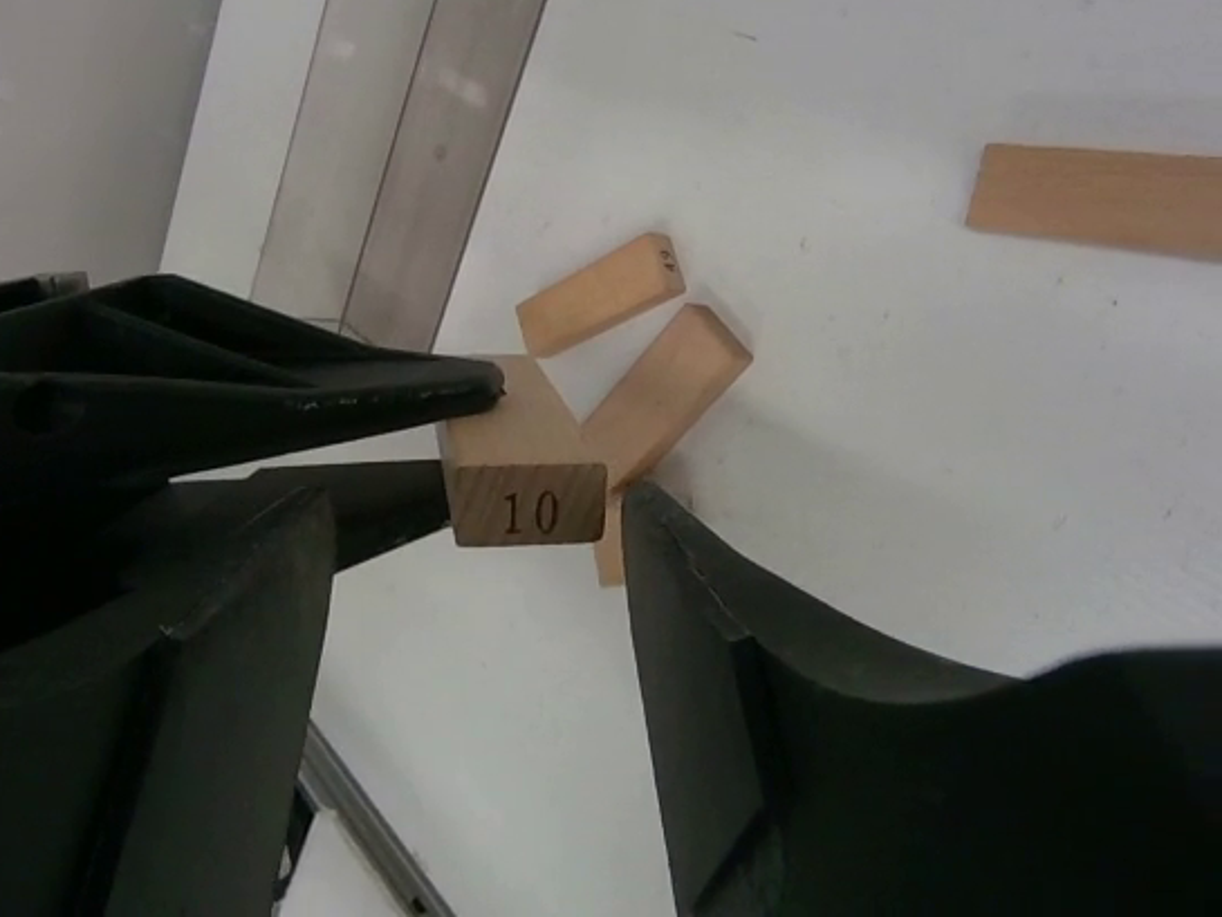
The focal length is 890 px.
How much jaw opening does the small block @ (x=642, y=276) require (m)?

0.027 m or so.

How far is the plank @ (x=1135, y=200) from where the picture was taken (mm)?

It's 232 mm away.

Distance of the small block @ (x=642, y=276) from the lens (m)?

It's about 0.341 m away.

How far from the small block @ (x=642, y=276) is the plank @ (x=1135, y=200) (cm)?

About 15.8 cm apart.

